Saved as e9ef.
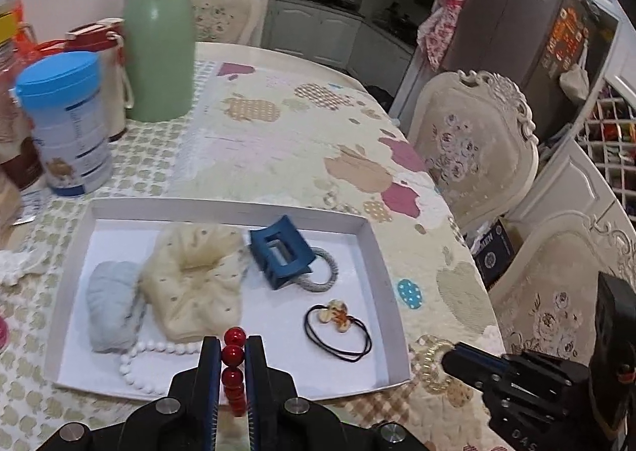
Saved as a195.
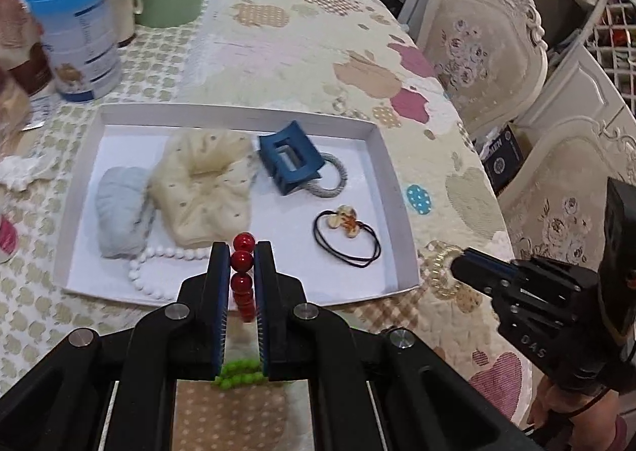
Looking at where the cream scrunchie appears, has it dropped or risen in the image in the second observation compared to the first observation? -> Risen.
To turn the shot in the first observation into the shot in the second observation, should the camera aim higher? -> No.
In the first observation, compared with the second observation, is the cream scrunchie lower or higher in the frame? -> Lower.
